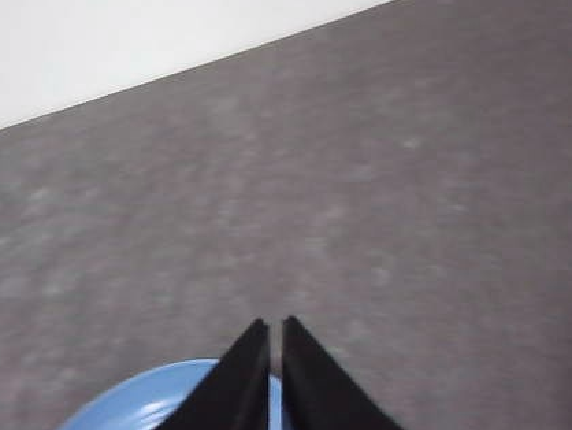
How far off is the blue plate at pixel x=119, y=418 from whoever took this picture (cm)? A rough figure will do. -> 38
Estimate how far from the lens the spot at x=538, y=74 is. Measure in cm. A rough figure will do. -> 50
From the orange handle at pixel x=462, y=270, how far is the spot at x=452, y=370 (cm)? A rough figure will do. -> can't see any orange handle
